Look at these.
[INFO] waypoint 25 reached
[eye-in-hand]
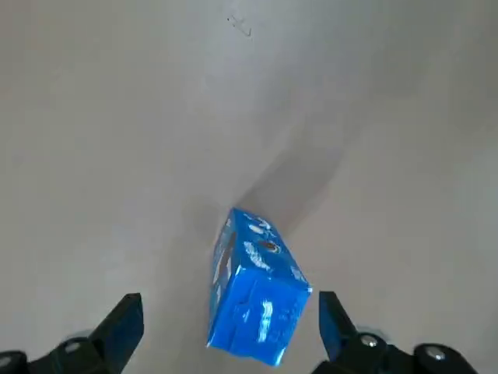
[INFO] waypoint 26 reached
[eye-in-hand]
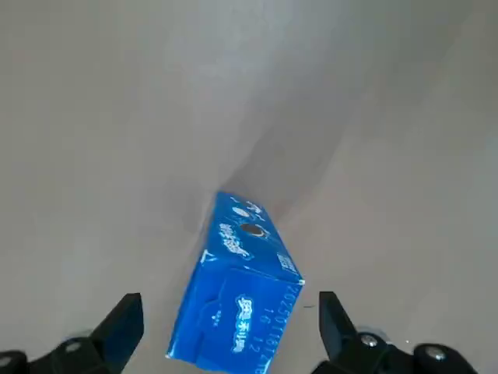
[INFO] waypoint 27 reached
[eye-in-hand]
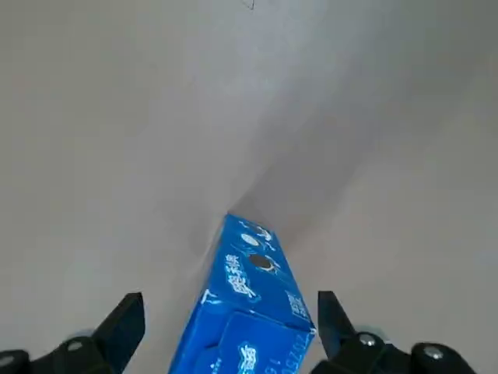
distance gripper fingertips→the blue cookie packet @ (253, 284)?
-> 0.013 m.
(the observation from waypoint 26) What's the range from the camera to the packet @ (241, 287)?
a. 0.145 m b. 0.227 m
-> a. 0.145 m
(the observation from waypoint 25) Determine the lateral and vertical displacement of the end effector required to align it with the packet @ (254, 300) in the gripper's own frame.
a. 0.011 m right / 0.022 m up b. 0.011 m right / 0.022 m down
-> b. 0.011 m right / 0.022 m down
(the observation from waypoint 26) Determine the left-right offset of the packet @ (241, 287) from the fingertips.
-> 0.004 m right.
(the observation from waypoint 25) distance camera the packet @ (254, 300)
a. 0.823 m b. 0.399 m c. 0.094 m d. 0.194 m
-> d. 0.194 m
